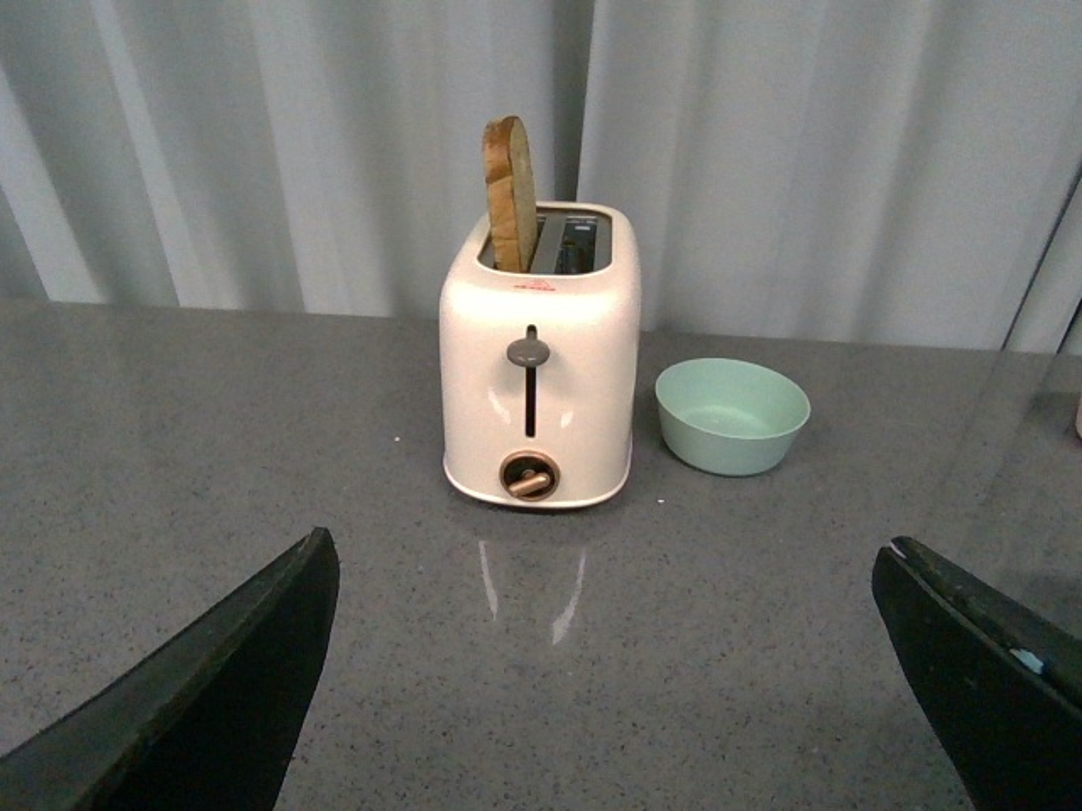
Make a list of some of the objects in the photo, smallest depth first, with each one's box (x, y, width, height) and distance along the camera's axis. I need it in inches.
1. white toaster: [440, 203, 201, 307]; 15.6 in
2. bread slice: [482, 117, 56, 155]; 16.7 in
3. light green bowl: [656, 358, 156, 118]; 22.8 in
4. gray curtain: [0, 0, 1082, 351]; 24.6 in

